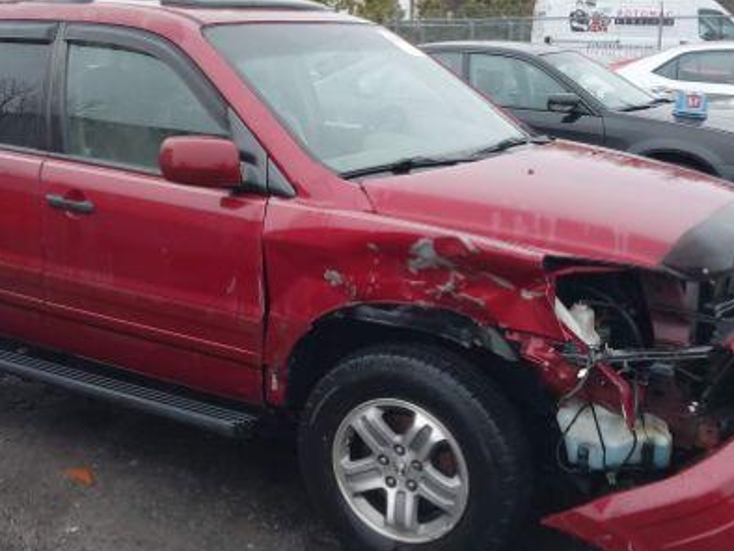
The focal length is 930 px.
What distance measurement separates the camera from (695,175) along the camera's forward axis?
145 inches

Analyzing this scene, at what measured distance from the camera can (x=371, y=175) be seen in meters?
3.26

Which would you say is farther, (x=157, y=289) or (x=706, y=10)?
(x=706, y=10)

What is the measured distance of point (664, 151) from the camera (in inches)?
287

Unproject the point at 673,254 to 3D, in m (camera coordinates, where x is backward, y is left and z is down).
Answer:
(-2.75, -0.87, -0.06)

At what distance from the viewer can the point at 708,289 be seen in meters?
2.96

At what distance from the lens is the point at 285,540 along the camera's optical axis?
11.3ft

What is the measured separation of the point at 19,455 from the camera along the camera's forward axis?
408cm

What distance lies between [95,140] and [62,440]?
1.45 metres

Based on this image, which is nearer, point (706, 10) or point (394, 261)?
point (394, 261)

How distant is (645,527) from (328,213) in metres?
1.34

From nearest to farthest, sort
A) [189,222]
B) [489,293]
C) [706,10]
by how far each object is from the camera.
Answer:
[489,293] < [189,222] < [706,10]

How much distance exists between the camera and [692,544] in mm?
2519

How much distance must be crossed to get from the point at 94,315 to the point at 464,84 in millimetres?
2026

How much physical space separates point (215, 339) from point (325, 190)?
713mm

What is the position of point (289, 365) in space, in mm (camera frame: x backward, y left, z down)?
(-3263, 273, 316)

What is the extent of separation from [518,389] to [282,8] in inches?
85.3

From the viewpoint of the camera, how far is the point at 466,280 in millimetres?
2867

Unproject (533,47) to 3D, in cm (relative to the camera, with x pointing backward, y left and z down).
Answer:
(-799, -142, -195)

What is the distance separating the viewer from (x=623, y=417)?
282 cm

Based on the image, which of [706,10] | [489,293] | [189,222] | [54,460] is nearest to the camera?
[489,293]

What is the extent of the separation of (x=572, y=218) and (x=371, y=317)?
0.70 metres

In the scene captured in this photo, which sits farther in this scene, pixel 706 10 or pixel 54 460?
pixel 706 10
